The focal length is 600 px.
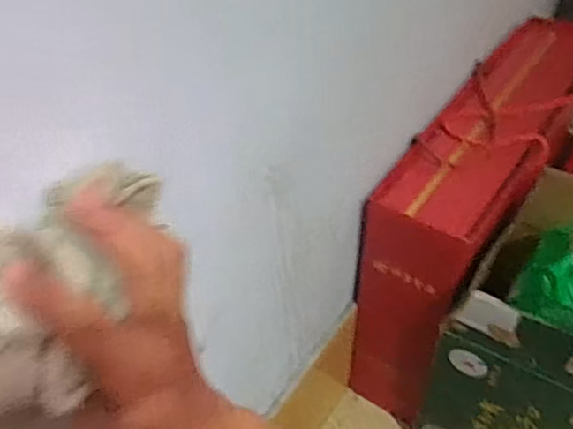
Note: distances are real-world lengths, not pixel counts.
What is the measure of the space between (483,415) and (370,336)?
0.516ft

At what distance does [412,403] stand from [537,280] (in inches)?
9.86

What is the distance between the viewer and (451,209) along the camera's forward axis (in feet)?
2.038

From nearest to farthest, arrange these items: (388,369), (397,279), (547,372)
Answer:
(547,372)
(397,279)
(388,369)

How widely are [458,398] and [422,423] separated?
0.111 meters

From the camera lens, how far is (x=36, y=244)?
0.254 meters

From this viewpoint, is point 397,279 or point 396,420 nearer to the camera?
point 397,279

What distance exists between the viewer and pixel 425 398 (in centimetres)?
75.2

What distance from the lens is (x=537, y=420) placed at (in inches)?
25.72

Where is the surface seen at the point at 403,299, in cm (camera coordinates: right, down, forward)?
(13.1, 9.5, 68.3)

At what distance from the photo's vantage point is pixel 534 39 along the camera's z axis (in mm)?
864

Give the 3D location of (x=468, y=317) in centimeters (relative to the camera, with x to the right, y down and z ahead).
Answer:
(18.0, 10.2, 61.0)

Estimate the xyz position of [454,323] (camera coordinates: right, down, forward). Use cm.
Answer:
(17.2, 11.2, 63.1)

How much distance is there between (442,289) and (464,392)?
0.451 ft

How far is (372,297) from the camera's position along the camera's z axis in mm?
718

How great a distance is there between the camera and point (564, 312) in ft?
2.059

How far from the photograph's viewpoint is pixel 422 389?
2.456 ft

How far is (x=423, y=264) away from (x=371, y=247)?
0.062 meters

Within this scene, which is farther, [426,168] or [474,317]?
[426,168]

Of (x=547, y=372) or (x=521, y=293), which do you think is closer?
(x=547, y=372)

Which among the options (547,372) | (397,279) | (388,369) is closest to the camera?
(547,372)

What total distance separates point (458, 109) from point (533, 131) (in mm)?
90

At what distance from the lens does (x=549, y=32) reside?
2.837 ft
